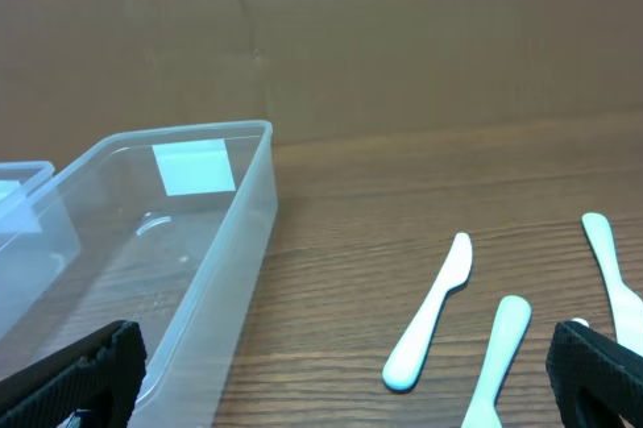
What lateral correction lines the TCP up with the white plastic utensil located at (403, 364), in cm?
Answer:
right 4.2 cm
What's the camera depth reading for the white plastic utensil located at (403, 364), in cm?
Answer:
28.4 cm
